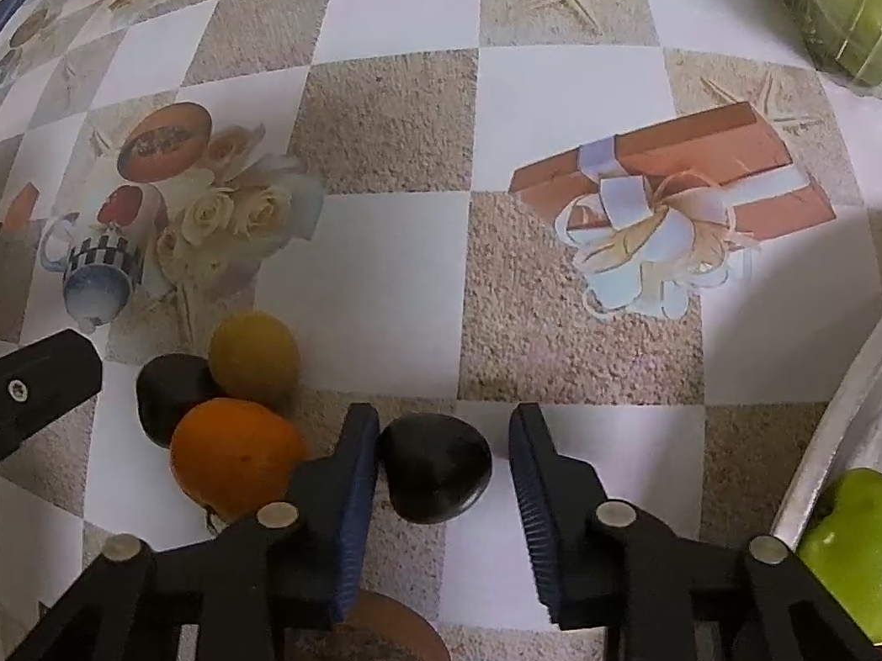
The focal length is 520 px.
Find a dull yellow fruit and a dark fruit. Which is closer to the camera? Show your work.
Dull yellow fruit: at (252, 355), depth ≈ 12.8 cm
Dark fruit: at (438, 462), depth ≈ 10.7 cm
Comparison: 10.7 < 12.8
Closer to the camera: dark fruit
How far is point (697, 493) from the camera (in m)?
0.112
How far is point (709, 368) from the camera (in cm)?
12.2
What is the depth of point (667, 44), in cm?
15.7
